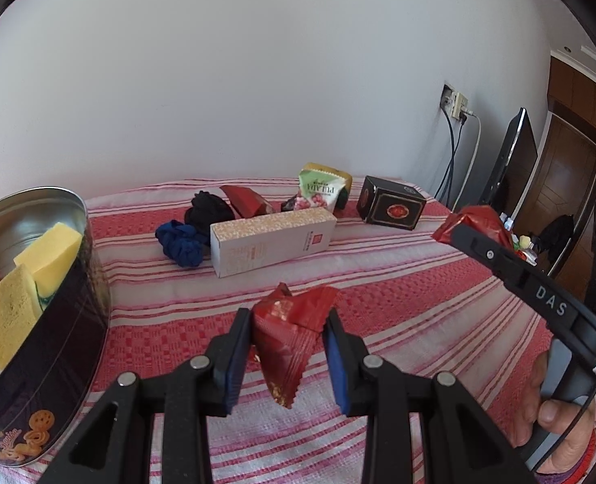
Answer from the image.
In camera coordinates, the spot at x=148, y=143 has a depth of 27.4 cm.
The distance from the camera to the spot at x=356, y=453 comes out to 10.5 cm.
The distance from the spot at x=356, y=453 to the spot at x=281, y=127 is 41.3 cm.
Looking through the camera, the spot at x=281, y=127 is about 37.0 cm away.
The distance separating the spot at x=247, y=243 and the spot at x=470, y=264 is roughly 33.7 cm.
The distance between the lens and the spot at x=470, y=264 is 32.1 cm.
